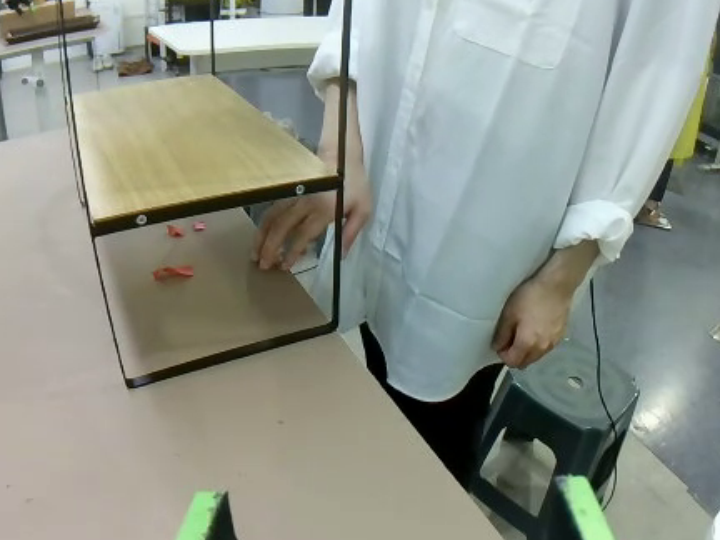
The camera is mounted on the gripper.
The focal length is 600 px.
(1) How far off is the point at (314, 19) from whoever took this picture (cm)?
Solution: 237.3 centimetres
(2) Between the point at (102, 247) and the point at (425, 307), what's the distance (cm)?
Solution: 40.0 centimetres
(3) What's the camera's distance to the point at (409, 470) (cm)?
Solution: 44.2 centimetres
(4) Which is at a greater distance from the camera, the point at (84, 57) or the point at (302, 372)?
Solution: the point at (84, 57)
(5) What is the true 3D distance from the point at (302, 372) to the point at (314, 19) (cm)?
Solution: 217.5 centimetres
